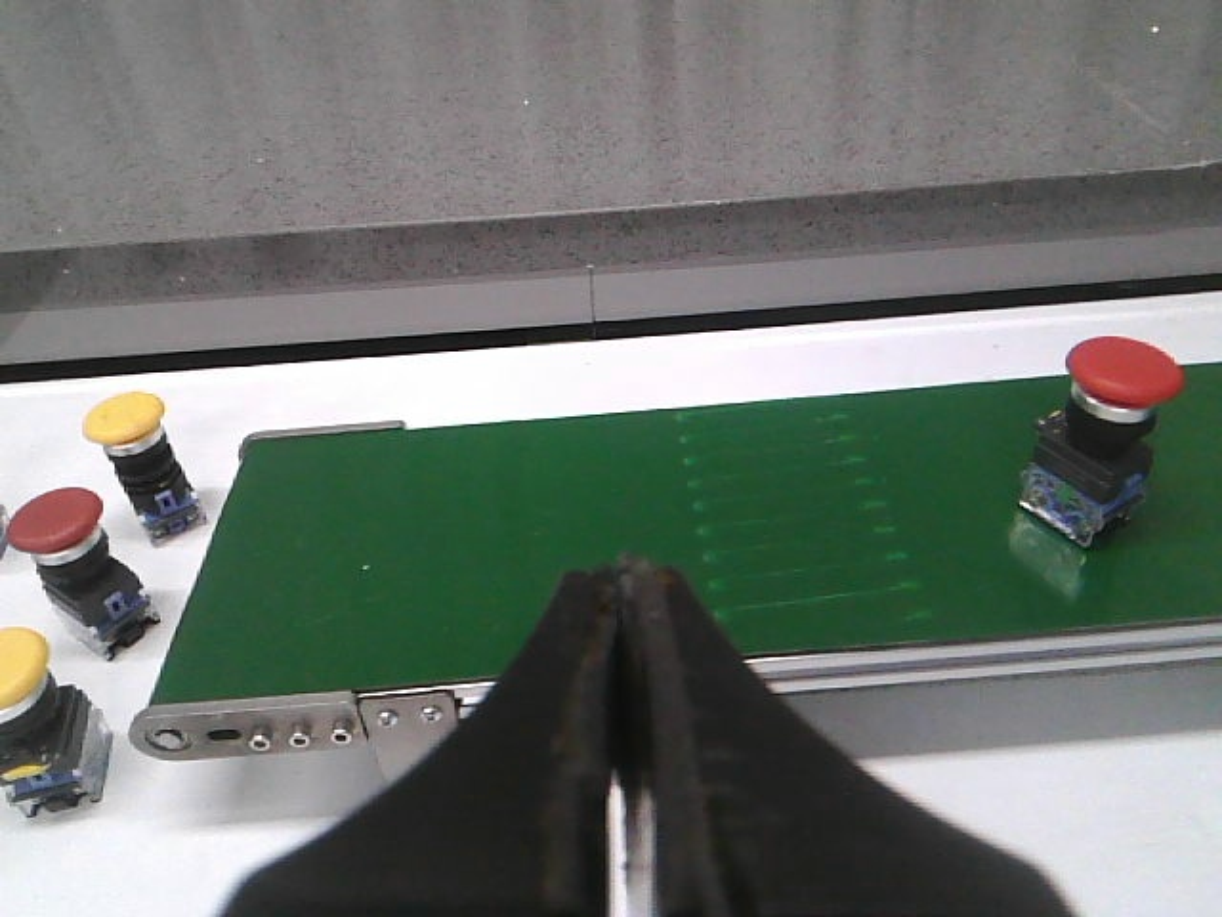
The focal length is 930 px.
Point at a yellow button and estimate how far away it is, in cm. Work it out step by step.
Pixel: (125, 419)
Opposite edges: (86, 418), (161, 418)
Span in pixels = 161 − 86 = 75 px
True span ≈ 3.5 cm
Distance from the camera = focal length × true span / span in pixels = 930 × 3.5 / 75 = 43.4 cm
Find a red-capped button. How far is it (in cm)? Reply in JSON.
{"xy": [58, 520], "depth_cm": 40.4}
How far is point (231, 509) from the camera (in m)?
0.415
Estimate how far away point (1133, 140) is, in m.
0.600
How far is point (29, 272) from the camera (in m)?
0.575
